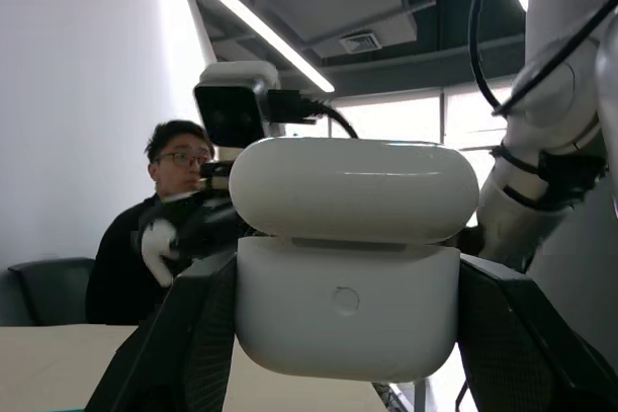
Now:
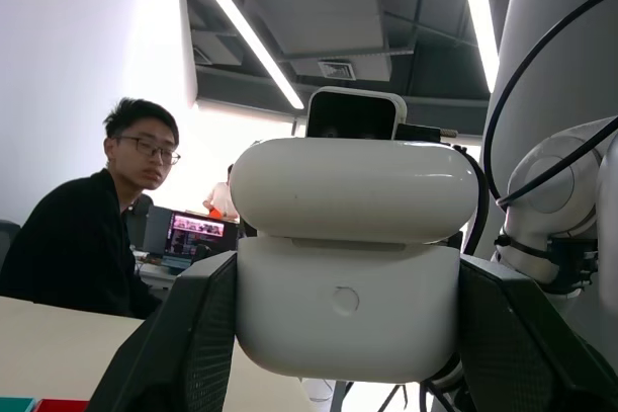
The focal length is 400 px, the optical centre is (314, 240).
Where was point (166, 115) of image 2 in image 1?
[196, 128]
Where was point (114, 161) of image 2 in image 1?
[159, 182]
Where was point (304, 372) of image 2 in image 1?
on the gripper
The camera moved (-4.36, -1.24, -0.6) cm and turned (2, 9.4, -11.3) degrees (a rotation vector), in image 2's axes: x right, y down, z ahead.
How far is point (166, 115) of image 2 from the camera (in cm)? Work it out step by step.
Same point in image 1: (196, 128)
Lens distortion: small
Corrected for the turn = (196, 128) rotated by (-2, -9.4, 11.3) degrees = (147, 108)
Disparity in x = 147 - 166 = -19 px
Pixels from centre = 147 - 314 = -167 px
Depth = (focal length * move right - pixels from centre * move ahead) / disparity = (400 * (-4.36) - (-167) * (-0.6)) / (-19) = (-1744 - 100.2) / (-19) = -1844.2 / (-19) = 97.1 cm
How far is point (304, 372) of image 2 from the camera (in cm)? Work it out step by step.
Same point in image 1: it moves with the camera, so can't triangulate
Depth by eye: about 8.9 cm
